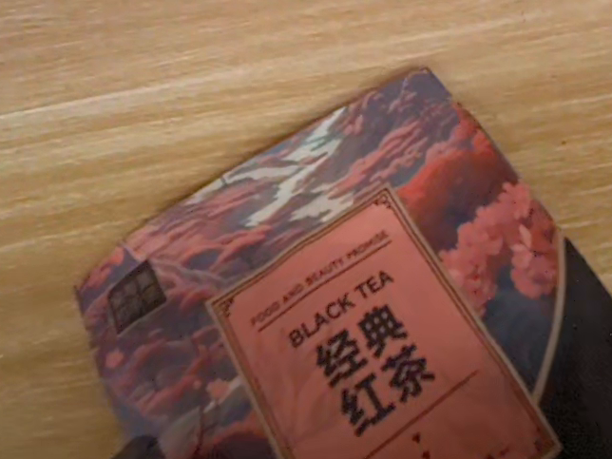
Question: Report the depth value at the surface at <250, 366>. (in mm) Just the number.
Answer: 108

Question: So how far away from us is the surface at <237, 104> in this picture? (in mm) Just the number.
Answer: 134

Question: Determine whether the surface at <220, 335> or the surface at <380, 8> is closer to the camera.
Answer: surface at <220, 335>

